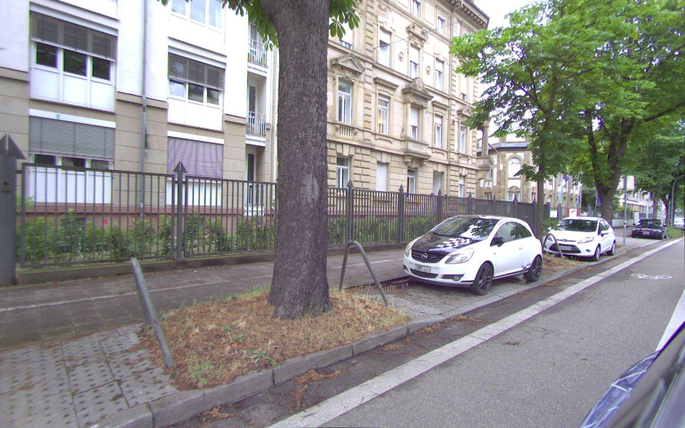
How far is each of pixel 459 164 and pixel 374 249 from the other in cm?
1753

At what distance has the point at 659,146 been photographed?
27.7 m

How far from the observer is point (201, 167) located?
13.7 metres

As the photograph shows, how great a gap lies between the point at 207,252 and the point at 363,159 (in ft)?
38.0

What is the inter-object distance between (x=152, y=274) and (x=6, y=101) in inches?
302

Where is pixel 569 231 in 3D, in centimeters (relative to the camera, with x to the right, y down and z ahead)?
(826, 74, 1262)

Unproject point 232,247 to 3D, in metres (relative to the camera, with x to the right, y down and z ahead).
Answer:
(-2.62, 0.89, 8.75)

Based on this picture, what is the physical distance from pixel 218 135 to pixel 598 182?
17.5 m

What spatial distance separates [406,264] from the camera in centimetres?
725

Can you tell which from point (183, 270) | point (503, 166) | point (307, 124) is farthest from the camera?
point (503, 166)

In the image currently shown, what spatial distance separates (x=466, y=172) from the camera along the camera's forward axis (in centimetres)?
2717

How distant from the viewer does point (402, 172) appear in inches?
871

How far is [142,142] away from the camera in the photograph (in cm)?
1215

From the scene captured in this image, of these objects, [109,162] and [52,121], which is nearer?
[52,121]

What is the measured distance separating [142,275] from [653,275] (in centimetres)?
1215

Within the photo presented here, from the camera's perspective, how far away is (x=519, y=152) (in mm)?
36648

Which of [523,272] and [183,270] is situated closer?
[183,270]

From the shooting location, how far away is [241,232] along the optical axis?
8783 mm

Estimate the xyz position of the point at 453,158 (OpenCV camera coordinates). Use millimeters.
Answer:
(8412, -3648, 25861)

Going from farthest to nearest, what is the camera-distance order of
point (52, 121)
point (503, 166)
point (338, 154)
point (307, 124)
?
point (503, 166) > point (338, 154) > point (52, 121) > point (307, 124)

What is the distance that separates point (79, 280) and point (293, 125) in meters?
4.97

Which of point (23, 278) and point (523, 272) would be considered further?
point (523, 272)

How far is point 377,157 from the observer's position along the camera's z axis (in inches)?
809
